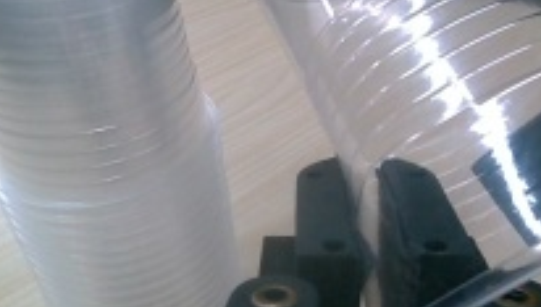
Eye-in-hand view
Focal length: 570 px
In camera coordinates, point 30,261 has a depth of 18.7 cm.
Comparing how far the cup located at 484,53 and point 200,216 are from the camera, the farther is point 200,216.
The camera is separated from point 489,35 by 9.2 cm.
